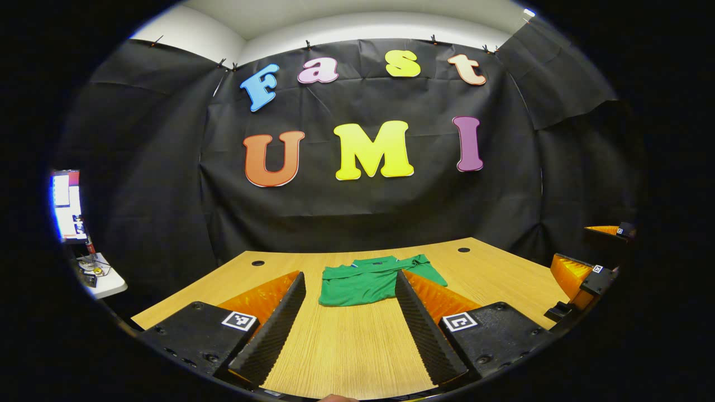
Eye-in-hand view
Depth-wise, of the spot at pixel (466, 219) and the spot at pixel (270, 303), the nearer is the spot at pixel (270, 303).
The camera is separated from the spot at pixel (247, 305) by 7.5cm.
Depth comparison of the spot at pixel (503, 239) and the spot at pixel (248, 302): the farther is the spot at pixel (503, 239).
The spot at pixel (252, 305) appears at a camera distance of 7.6cm.
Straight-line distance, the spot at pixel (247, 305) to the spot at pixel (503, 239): 101.9cm.
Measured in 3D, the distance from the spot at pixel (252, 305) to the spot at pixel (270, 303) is 1.1cm.
